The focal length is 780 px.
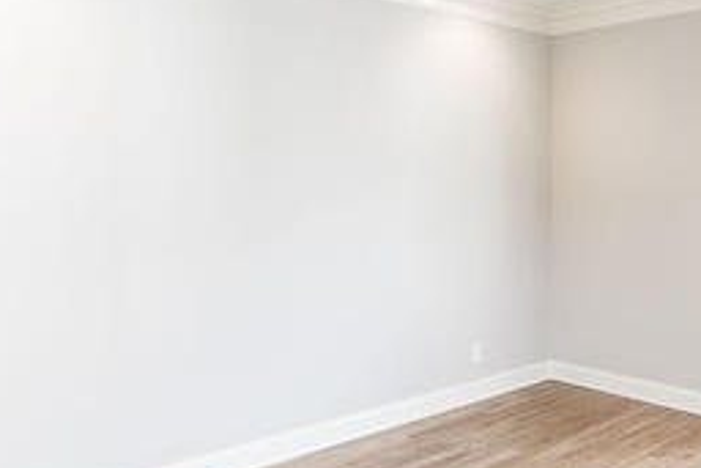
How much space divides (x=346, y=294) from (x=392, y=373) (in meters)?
0.60

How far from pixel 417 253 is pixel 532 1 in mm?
1892

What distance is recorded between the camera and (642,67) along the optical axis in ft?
15.6

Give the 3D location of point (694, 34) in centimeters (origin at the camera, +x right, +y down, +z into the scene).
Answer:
(213, -124, 443)

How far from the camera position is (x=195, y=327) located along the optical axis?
159 inches

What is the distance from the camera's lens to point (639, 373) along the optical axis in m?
4.93

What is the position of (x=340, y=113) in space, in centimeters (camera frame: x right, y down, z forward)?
(-2, -68, 442)

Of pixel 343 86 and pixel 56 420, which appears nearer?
pixel 56 420

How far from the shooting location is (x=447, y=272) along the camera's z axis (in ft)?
16.4

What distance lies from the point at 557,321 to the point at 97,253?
3.15 m

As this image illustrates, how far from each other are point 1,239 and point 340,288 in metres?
1.69

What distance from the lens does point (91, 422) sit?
3.80m

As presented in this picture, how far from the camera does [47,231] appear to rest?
11.9ft

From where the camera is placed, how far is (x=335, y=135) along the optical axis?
4415 millimetres

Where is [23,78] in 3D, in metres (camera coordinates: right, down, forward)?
(-1.30, -0.66, 3.52)

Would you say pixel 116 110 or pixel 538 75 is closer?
pixel 116 110

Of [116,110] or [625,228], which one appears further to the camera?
[625,228]

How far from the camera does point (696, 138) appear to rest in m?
4.46

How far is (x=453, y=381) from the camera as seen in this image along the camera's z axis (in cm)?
503

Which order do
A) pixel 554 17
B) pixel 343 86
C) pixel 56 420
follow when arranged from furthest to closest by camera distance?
pixel 554 17 → pixel 343 86 → pixel 56 420

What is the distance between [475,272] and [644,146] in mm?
1393

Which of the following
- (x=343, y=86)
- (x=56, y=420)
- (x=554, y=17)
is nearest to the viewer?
(x=56, y=420)

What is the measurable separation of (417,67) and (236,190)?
4.57 feet
